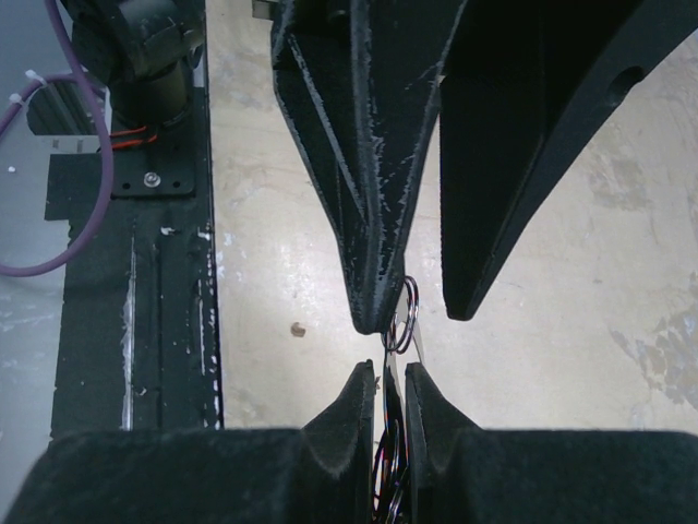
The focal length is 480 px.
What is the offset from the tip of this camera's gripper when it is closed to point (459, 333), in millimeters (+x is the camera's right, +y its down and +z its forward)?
(87, 37, 274)

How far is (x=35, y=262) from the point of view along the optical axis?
397 millimetres

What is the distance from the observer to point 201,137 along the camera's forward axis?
474 mm

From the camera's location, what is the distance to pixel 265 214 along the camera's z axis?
0.449m

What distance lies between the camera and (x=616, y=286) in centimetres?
46.4

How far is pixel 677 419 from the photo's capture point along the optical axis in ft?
1.350

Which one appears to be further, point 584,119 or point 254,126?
point 254,126

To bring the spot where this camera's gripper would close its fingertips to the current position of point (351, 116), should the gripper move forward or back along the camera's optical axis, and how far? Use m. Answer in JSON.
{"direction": "back", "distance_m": 0.031}

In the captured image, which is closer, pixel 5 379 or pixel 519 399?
pixel 5 379

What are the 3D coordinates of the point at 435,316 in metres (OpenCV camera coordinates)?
(0.080, 0.049, 0.426)

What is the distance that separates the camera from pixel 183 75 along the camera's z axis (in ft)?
1.470

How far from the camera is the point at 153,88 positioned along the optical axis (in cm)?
41.2

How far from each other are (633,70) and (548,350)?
378 mm

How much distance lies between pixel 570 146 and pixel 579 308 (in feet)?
1.296

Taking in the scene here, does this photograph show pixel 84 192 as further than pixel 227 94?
No

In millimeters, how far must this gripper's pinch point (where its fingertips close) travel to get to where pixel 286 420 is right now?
255

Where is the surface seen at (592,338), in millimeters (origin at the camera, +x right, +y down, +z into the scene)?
(236, 75, 435)

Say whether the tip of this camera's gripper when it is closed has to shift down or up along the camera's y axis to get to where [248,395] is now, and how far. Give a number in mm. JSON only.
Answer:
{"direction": "down", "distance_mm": 77}

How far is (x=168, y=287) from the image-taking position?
0.404 metres

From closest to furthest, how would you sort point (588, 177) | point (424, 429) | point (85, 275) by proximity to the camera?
1. point (424, 429)
2. point (85, 275)
3. point (588, 177)

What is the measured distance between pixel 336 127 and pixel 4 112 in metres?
0.457

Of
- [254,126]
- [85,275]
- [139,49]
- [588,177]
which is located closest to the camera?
[139,49]

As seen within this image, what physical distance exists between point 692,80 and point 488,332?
0.524 m

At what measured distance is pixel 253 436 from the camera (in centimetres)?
3.4

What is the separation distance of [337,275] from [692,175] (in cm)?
46.8

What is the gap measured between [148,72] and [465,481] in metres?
0.406

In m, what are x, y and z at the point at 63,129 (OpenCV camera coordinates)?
(-0.252, -0.118, 0.449)
